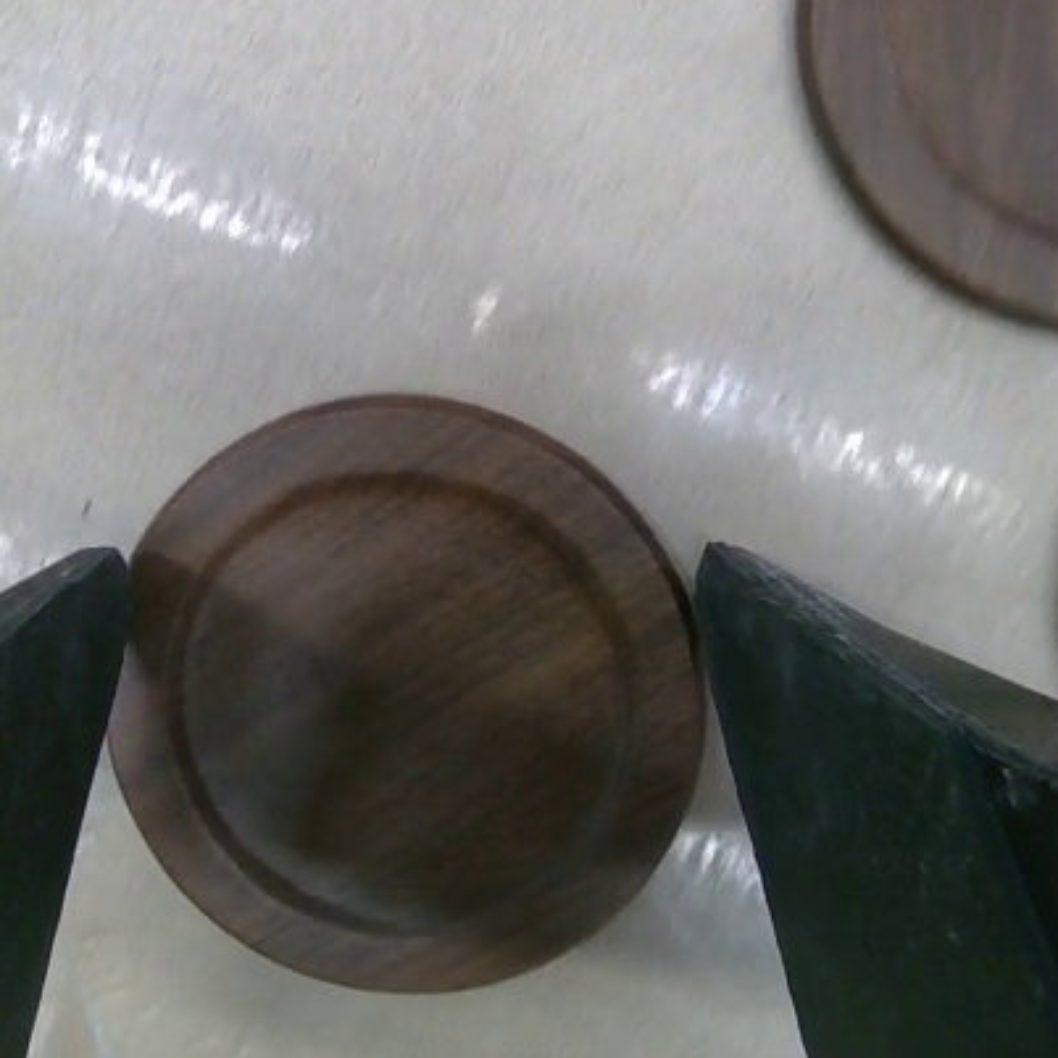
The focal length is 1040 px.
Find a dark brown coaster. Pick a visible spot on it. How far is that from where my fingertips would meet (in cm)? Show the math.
Where the fingertips would meet: pixel (408, 572), depth: about 14.9 cm
Dark brown coaster: pixel (406, 722), depth: about 15.0 cm
Ahead = object depth - fingertip depth = 15.0 - 14.9 = 0.1 cm
Right of the fingertips: about 0.0 cm
Down from the fingertips: about 2.2 cm
Straight-line distance = sqrt(ahead^2 + right^2 + down^2) = sqrt(0.1^2 + 0.0^2 + 2.2^2) = 2.2 cm
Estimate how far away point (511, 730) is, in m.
0.149
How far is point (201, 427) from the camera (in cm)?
16.0
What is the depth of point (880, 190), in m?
0.140
